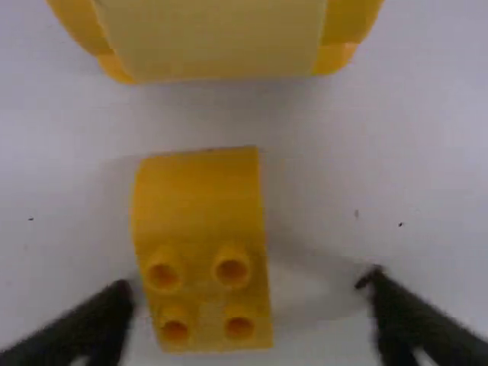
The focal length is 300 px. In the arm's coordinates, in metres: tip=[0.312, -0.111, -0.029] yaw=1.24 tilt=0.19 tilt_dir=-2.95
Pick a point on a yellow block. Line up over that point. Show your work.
Yellow block: at (202, 247)
Going straight down, the gripper lands at: (252, 293)
Gap right in the image ≈ -0.009 m
Gap up in the image ≈ 0.027 m
Image right, in the arm's axes = (cos(yaw), sin(yaw)) = (cos(1.24), sin(1.24)) = (0.325, 0.946)
Image up, in the arm's axes = (-sin(yaw), cos(yaw)) = (-0.946, 0.325)
Move = gap right × image right + gap up × image up = -0.009 × (0.325, 0.946) + 0.027 × (-0.946, 0.325) = (-0.028, 0.000) m
Goal = tip + move = (0.312, -0.111) + (-0.028, 0.000) = (0.284, -0.111) m
Distance to move = √((-0.028)² + 0.000²) = 0.028 m
Lined up already (within 0.02 m)? 0.028 ≥ 0.02, so no
